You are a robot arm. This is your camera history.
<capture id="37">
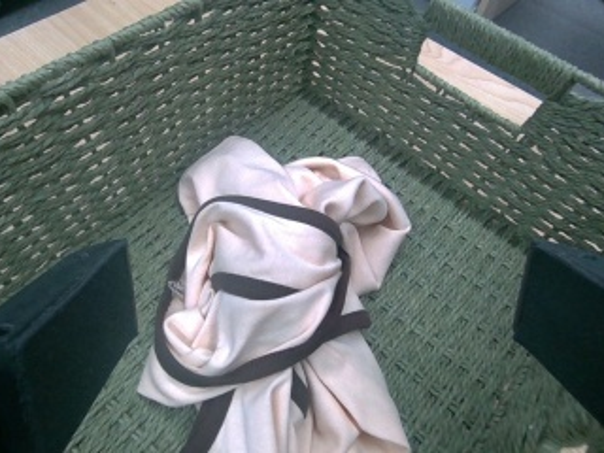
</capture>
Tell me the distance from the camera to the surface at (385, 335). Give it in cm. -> 24.8 cm
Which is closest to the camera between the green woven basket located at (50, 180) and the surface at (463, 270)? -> the green woven basket located at (50, 180)
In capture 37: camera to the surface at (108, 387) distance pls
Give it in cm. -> 21.8 cm
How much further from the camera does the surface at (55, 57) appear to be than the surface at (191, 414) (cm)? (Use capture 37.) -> 13.5 cm
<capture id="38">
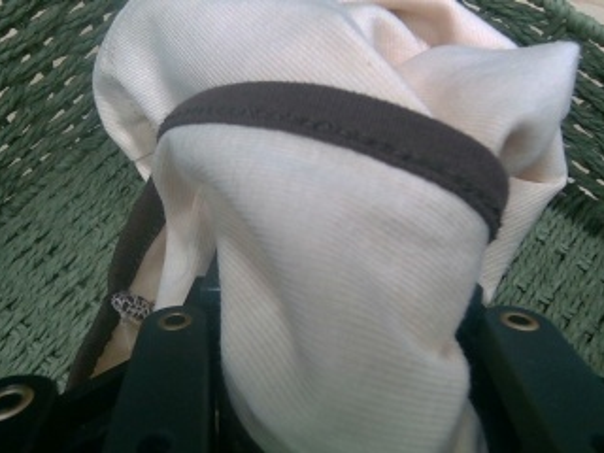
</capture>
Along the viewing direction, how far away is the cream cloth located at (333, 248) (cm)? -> 5.8 cm
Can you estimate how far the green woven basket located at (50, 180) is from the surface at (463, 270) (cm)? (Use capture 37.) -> 25.3 cm
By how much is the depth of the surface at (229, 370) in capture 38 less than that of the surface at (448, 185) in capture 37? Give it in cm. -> 24.0 cm
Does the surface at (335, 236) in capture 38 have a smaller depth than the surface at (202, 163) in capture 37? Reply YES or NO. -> YES
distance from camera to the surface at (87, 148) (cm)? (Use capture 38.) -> 18.6 cm
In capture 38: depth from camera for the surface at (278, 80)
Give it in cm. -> 6.9 cm
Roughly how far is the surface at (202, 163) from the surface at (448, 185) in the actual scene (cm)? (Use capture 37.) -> 17.8 cm
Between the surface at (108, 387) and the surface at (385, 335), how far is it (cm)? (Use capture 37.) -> 16.0 cm
